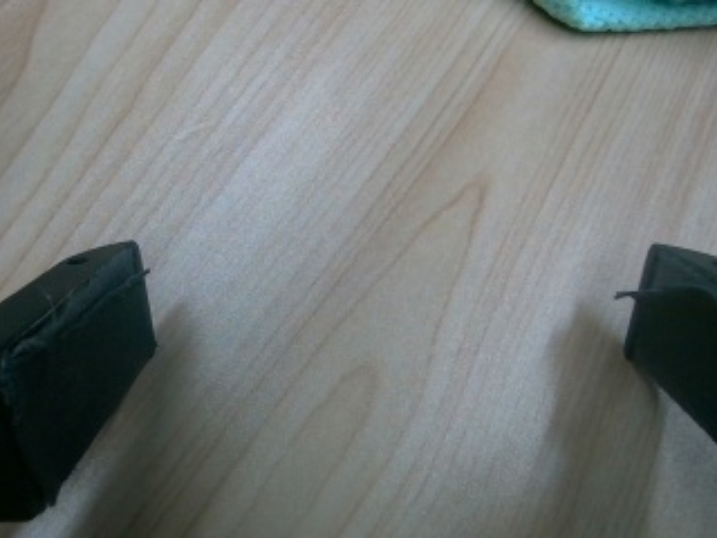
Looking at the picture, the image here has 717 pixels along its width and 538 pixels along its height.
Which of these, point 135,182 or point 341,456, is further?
point 135,182

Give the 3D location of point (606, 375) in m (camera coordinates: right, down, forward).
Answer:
(0.048, 0.021, 0.095)

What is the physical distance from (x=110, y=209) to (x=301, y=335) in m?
0.052

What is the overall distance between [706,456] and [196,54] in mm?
143

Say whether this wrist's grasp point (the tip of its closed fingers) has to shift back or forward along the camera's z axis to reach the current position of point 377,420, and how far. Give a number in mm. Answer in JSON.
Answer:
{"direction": "back", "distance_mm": 21}

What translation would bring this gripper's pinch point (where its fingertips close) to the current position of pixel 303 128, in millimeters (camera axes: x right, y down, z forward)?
(-21, -35, 4)

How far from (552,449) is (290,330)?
0.177 ft

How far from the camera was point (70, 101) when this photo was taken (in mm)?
118

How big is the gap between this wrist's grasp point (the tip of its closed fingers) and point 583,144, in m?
0.055

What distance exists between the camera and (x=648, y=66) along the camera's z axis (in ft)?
0.413

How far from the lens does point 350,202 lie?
108 mm

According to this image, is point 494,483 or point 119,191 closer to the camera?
point 494,483

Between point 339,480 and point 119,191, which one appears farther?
point 119,191

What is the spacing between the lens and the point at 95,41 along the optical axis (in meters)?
0.126

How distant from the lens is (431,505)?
8.5 cm

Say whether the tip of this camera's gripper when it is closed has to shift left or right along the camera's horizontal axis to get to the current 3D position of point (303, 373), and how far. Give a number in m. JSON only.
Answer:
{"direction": "left", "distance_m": 0.019}

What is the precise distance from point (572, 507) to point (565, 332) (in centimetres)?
3.2

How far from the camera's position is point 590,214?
10.9 cm

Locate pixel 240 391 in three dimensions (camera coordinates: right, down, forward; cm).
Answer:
(-2.2, 2.3, 9.2)

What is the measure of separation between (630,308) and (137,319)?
0.095 m

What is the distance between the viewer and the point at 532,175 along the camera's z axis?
0.367ft

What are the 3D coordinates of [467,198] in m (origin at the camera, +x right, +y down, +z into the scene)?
(0.024, -0.016, 0.109)

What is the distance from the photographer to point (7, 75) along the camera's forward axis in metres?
0.121

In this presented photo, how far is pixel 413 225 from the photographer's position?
10.6 cm

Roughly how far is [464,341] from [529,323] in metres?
0.014
